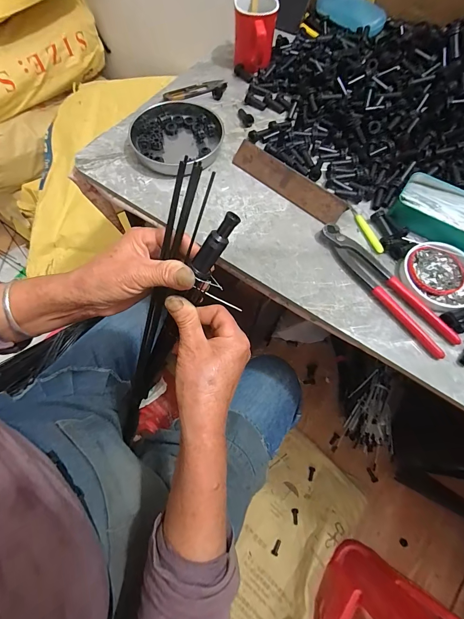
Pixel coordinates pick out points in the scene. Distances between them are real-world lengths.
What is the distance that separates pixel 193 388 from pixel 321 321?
192mm

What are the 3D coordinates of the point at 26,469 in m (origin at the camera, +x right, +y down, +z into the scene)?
(-0.170, 0.130, 0.252)

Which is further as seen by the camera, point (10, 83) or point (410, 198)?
point (10, 83)

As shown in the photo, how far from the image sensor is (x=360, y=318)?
371 millimetres

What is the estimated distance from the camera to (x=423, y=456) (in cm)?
86.3

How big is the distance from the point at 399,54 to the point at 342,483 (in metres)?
1.102

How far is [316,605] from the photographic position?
893 mm

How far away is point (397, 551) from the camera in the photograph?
37.77 inches

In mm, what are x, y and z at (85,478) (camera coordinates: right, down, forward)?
(-154, 175, 325)

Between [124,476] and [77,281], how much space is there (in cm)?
23.6

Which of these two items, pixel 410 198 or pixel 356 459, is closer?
pixel 410 198

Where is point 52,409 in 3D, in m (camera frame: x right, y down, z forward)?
(-0.243, 0.134, 0.411)

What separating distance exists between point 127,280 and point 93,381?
31.8 cm

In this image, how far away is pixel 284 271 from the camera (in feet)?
1.281

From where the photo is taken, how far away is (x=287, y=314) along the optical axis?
1.189 m

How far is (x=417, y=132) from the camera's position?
46.5cm

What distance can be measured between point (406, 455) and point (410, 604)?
0.318 m

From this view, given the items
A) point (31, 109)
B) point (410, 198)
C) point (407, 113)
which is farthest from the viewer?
point (31, 109)

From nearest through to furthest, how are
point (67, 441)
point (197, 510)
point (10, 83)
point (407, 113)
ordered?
point (197, 510), point (67, 441), point (407, 113), point (10, 83)

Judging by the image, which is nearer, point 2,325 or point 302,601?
point 2,325

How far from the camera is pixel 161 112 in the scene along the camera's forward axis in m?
0.477

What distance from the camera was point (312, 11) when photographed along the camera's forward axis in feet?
2.095

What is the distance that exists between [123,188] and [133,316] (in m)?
0.247
